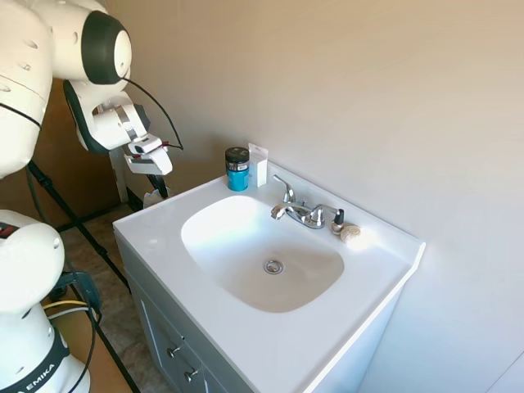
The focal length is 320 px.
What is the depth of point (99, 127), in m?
0.799
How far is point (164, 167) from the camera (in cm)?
93.7
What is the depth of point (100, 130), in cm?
79.9
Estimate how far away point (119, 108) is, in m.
0.826
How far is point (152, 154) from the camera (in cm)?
91.8
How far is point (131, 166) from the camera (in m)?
1.046
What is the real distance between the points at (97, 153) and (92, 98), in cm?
19.5
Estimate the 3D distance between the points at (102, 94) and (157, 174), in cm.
36.7
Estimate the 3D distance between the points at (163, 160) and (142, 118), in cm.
14.0
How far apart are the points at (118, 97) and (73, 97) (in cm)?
22.1
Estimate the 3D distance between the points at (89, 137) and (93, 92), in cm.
17.0
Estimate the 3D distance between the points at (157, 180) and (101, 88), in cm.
40.5
